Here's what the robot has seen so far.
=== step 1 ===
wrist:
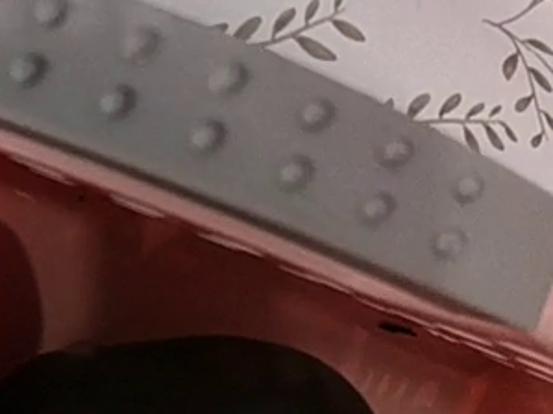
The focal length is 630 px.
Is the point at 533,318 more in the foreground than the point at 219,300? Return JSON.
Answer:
{"value": true}
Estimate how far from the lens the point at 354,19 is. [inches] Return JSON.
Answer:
{"value_in": 5.2}
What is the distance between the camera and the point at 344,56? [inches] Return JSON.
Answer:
{"value_in": 5.2}
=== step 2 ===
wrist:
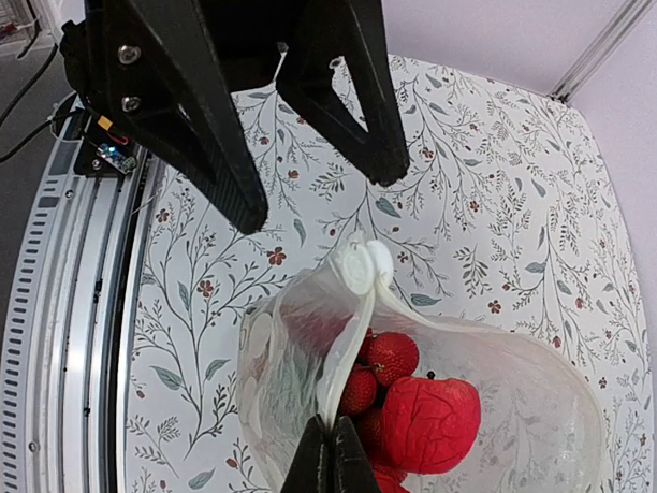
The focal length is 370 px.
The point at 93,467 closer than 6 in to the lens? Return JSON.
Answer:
{"value": false}
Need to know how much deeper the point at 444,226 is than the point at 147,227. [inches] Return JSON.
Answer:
{"value_in": 2.4}
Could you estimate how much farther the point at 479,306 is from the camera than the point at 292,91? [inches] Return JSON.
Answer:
{"value_in": 9.5}
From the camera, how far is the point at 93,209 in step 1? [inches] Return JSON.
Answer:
{"value_in": 4.7}
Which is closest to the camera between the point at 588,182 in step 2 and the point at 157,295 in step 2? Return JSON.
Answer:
{"value": "point at 157,295 in step 2"}
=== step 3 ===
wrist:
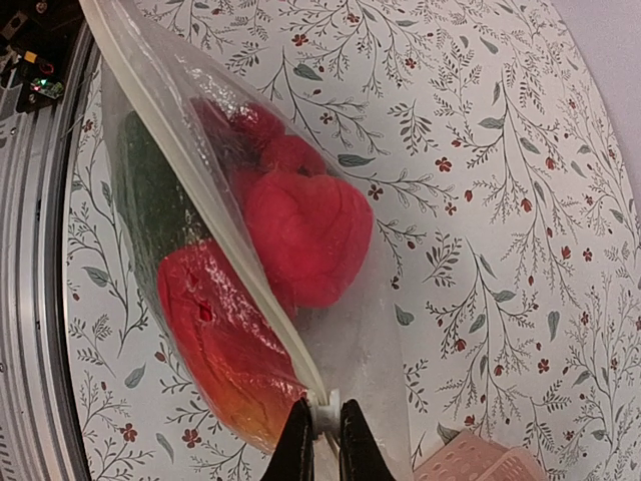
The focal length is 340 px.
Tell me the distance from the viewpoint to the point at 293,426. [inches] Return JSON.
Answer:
{"value_in": 3.0}
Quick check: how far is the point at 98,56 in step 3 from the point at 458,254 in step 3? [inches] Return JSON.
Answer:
{"value_in": 18.2}
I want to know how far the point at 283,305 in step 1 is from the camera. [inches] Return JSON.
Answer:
{"value_in": 5.1}
